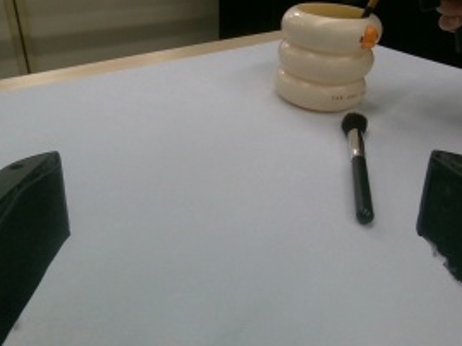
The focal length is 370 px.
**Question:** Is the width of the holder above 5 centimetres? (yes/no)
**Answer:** yes

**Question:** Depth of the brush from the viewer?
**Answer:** approx. 29.7 centimetres

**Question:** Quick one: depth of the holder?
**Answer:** approx. 37.2 centimetres

